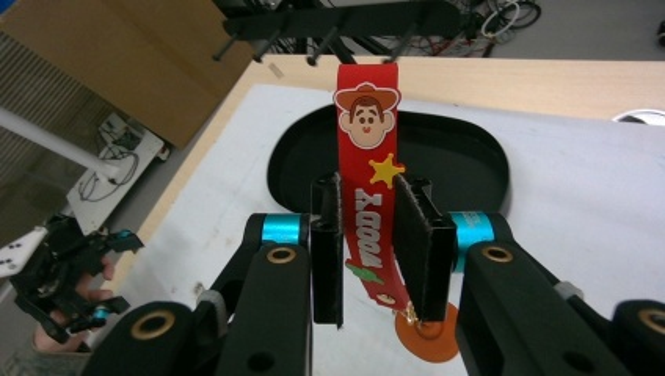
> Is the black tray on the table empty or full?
It looks empty
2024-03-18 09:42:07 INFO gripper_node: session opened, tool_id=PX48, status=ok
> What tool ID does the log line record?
PX48
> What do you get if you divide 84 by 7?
12
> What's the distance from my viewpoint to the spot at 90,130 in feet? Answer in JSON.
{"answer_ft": 7.2}
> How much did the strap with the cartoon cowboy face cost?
Can't tell from the photo
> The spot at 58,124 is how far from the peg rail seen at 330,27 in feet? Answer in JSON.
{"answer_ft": 8.3}
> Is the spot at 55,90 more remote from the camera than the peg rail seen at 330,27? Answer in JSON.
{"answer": true}
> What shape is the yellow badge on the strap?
A star
